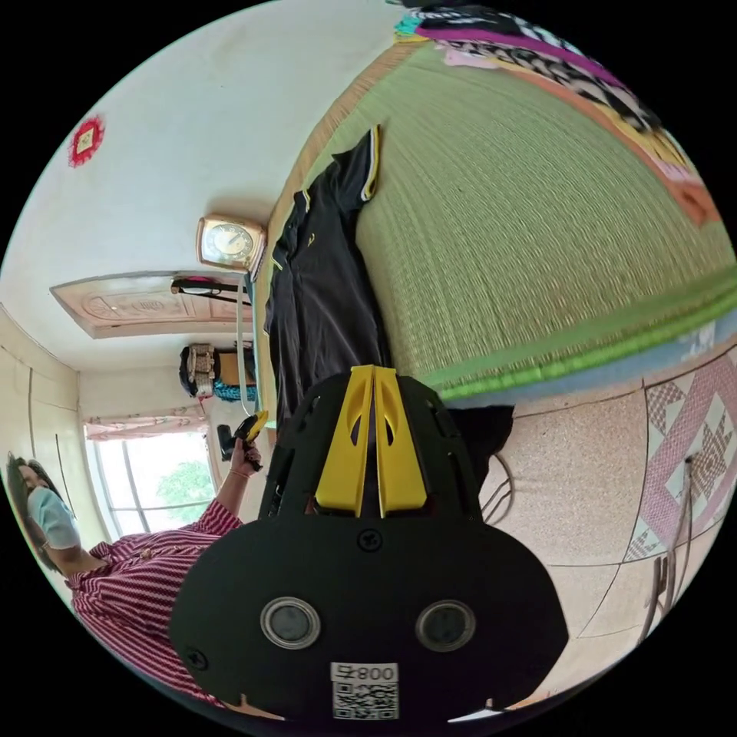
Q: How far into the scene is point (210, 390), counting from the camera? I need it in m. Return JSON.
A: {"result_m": 2.711}
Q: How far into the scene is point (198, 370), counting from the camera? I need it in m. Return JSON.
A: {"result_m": 2.429}
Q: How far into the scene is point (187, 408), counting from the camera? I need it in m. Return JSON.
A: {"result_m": 2.888}
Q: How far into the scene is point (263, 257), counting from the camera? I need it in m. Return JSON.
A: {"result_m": 1.134}
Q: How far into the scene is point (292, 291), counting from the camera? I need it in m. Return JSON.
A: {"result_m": 0.664}
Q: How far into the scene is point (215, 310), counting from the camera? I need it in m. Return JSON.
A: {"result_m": 2.063}
